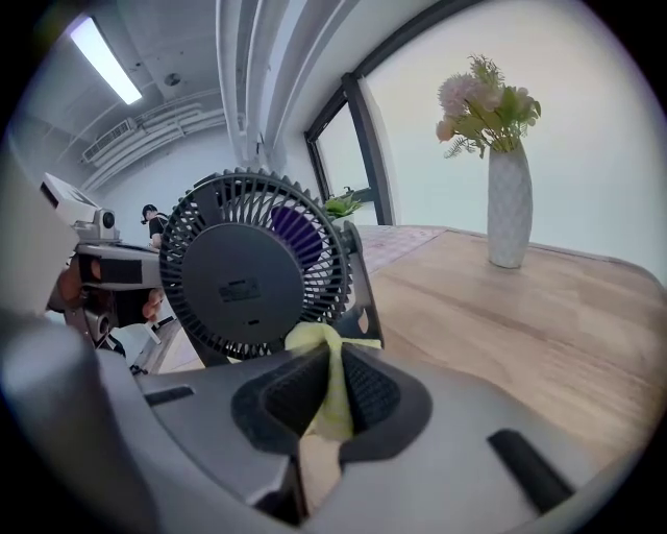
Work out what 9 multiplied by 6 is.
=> 9 multiplied by 6 is 54.
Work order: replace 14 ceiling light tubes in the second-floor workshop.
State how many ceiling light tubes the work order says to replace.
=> The work order says to replace 14 ceiling light tubes.
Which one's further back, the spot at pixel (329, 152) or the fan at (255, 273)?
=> spot at pixel (329, 152)
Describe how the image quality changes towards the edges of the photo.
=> The view is curved by a wide-angle lens, and the corners fade to black.
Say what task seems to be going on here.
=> A gripper is holding a yellow cloth against a small desk fan, apparently to wipe it.
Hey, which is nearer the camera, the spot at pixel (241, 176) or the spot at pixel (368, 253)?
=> spot at pixel (241, 176)
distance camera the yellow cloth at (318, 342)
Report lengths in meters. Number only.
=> 0.110
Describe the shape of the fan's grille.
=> The fan's grille is round, with thin slats radiating from a circular centre.
